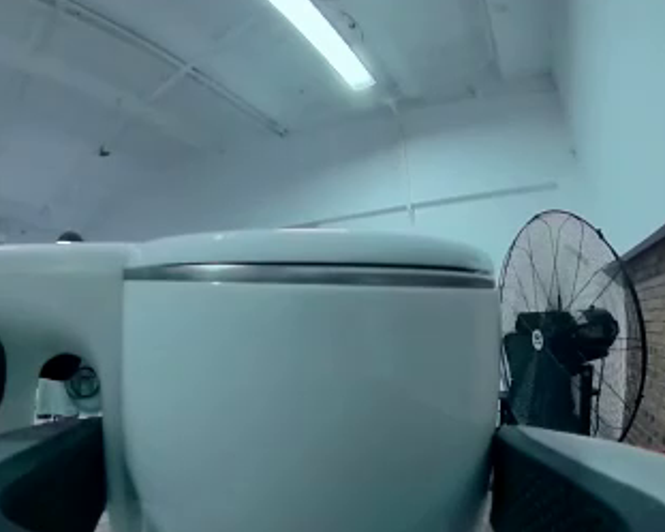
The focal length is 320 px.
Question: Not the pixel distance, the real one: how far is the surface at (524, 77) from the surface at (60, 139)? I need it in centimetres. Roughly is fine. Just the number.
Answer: 527

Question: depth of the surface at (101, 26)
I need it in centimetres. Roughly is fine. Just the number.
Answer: 195

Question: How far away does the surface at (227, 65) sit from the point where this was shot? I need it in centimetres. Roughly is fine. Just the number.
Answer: 267

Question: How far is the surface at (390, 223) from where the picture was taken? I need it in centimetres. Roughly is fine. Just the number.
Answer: 300

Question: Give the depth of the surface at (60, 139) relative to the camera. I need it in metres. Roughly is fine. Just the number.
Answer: 3.29

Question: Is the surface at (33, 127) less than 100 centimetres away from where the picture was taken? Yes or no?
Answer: no

